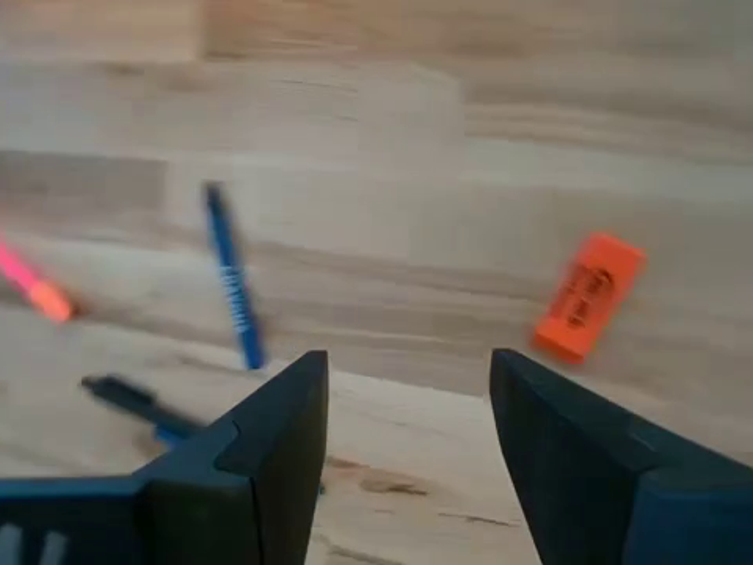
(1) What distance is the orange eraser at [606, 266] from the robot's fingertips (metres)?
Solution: 0.110 m.
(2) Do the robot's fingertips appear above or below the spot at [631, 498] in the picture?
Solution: Above.
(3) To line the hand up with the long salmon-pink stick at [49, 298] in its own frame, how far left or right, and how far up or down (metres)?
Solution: 0.181 m left, then 0.046 m down.
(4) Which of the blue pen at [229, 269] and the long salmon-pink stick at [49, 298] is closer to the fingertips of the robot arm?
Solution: The blue pen.
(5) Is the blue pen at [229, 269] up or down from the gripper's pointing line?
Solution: Down.
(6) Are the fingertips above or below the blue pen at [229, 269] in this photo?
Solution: Below.
